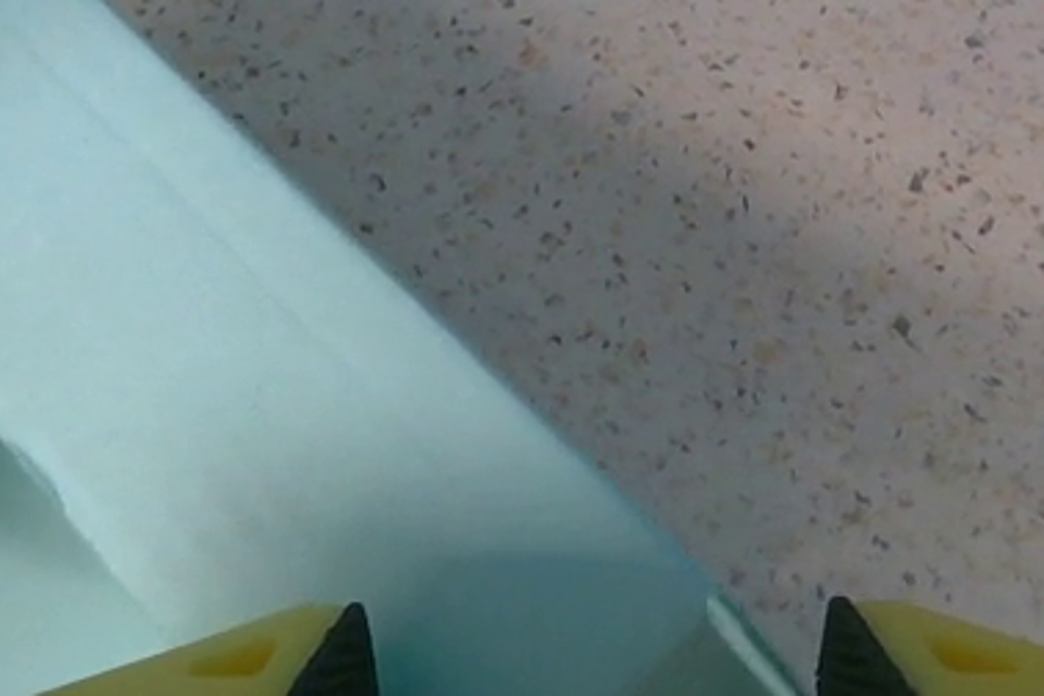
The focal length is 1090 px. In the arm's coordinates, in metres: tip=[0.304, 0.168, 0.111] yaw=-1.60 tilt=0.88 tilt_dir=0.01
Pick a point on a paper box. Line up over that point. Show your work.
Paper box: at (183, 421)
Going straight down, the gripper lands at: (596, 663)
Error right in the image ≈ -0.041 m
Error up in the image ≈ 0.024 m
Image right, in the arm's axes = (cos(yaw), sin(yaw)) = (cos(-1.60), sin(-1.60)) = (-0.029, -1.000)
Image up, in the arm's axes = (-sin(yaw), cos(yaw)) = (1.000, -0.029)
Move = error right × image right + error up × image up = -0.041 × (-0.029, -1.000) + 0.024 × (1.000, -0.029) = (0.025, 0.040) m
Target = tip + move = (0.304, 0.168) + (0.025, 0.040) = (0.329, 0.208) m
Length of the move = √(0.025² + 0.040²) = 0.047 m
Lined up before moving (within 0.02 m)? 0.047 ≥ 0.02, so no
